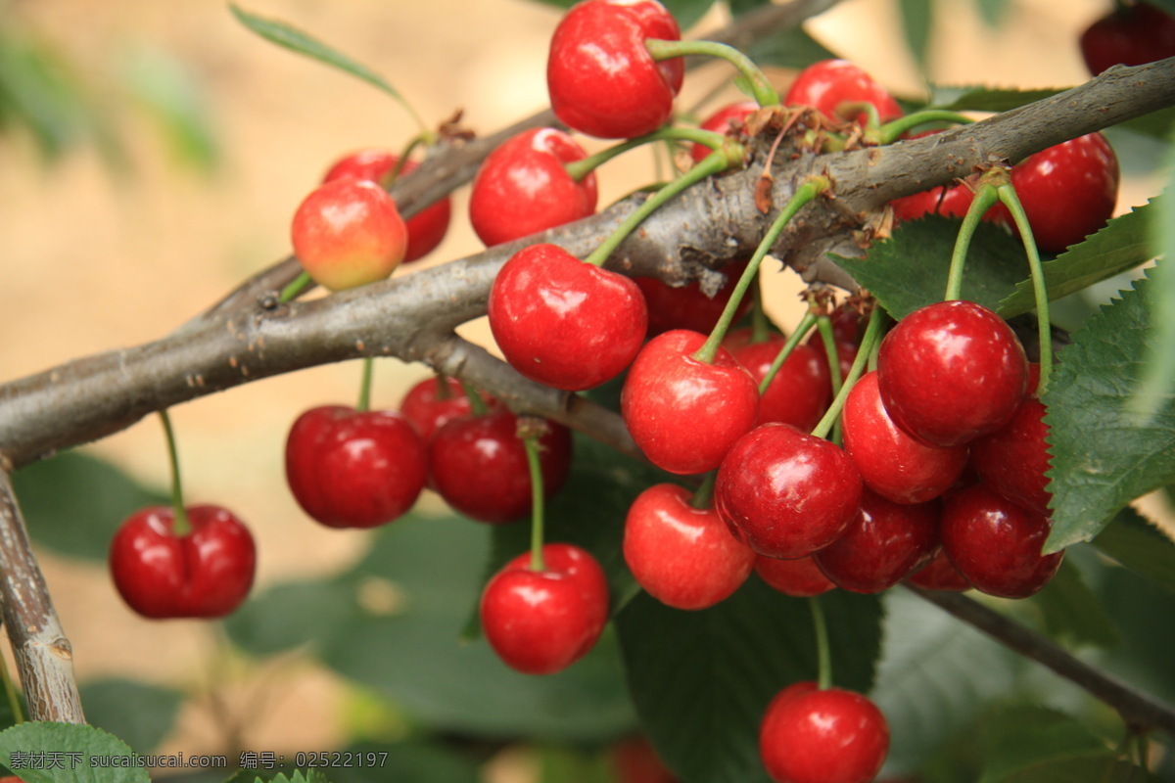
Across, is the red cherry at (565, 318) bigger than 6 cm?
no

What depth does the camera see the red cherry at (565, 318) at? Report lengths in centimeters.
23.5 cm

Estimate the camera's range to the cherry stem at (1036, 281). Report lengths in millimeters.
215 mm

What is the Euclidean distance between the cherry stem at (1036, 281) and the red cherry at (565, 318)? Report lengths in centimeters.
7.1 cm

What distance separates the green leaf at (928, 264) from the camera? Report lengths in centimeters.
23.9 cm

